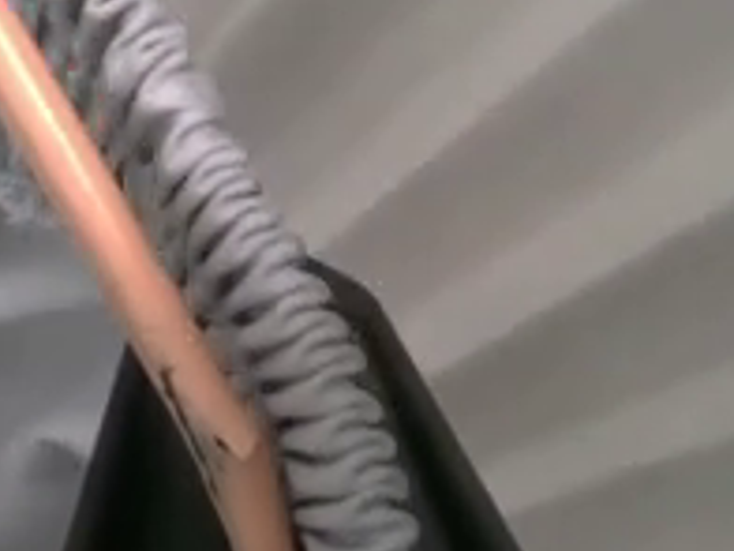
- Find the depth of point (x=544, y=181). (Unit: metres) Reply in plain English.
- Depth: 1.22 m.
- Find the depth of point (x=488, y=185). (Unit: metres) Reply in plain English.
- Depth: 1.27 m.
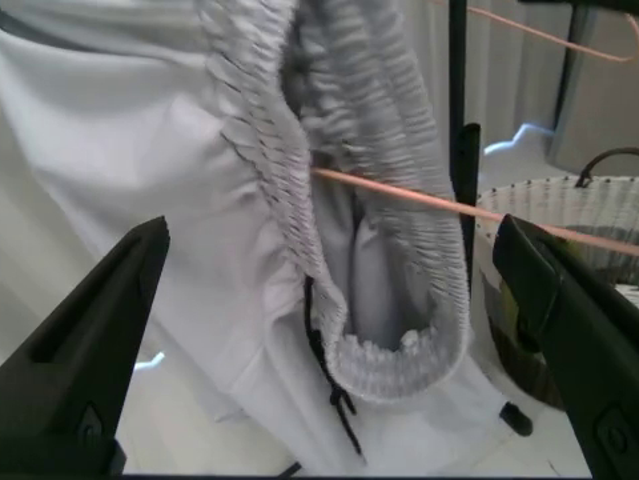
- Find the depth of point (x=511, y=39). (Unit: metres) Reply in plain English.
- Depth: 1.43 m.
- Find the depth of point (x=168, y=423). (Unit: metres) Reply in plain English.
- Depth: 1.23 m.
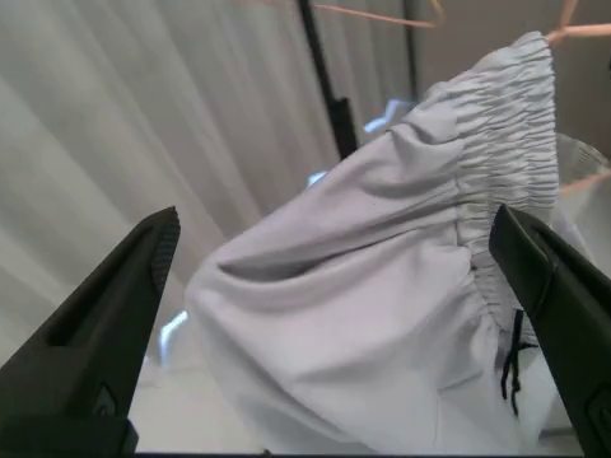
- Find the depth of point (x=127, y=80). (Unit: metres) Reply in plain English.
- Depth: 1.06 m.
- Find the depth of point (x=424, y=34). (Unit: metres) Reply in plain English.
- Depth: 1.54 m.
